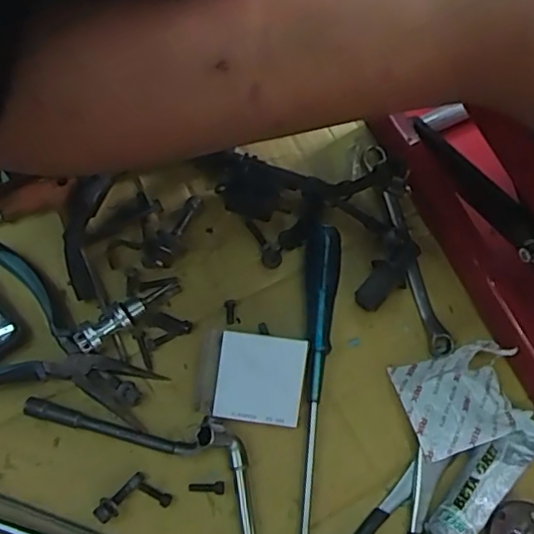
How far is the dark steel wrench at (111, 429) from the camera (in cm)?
43.9
